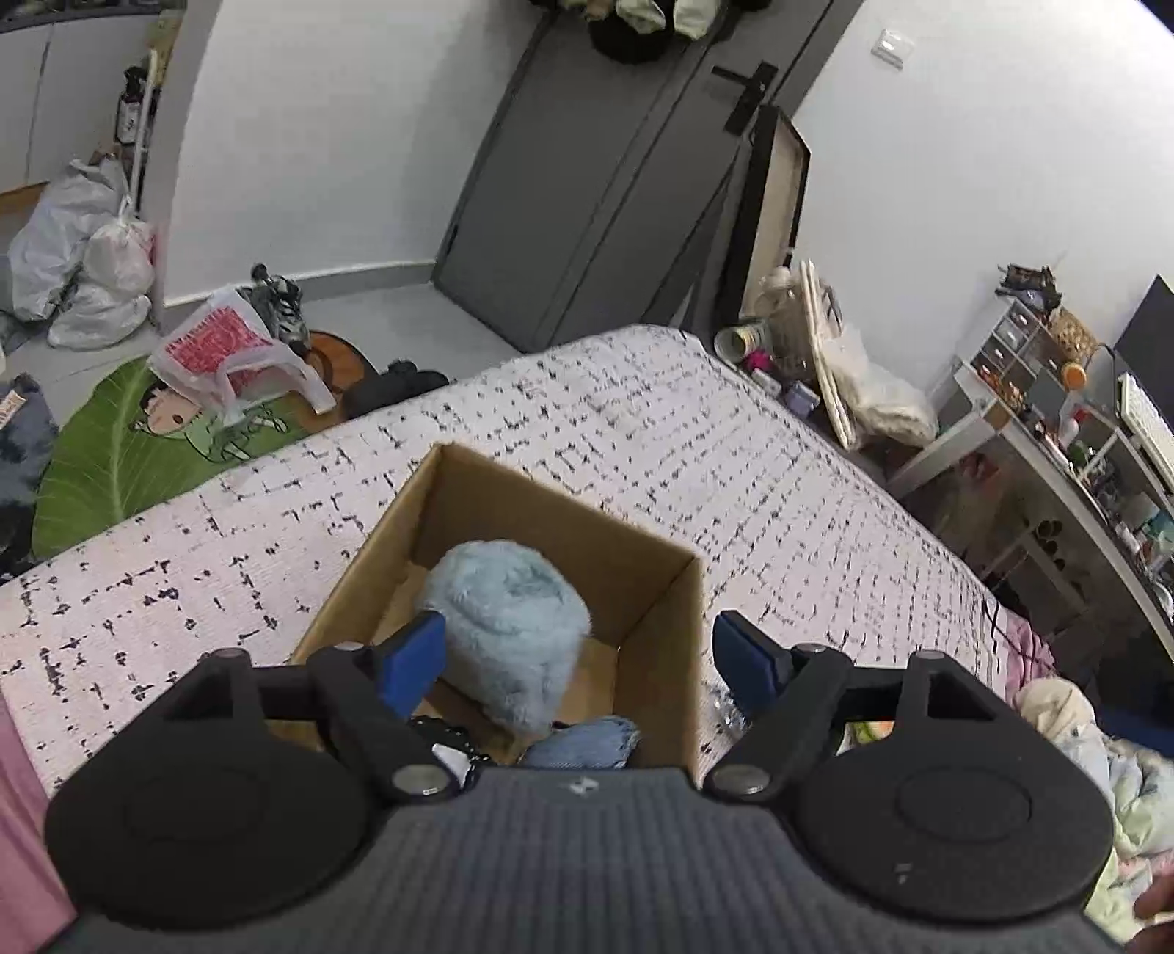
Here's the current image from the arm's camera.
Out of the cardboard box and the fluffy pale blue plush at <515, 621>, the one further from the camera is the cardboard box.
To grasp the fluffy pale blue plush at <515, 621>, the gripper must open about 78 millimeters.
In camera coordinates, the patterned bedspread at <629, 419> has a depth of 537 millimeters.
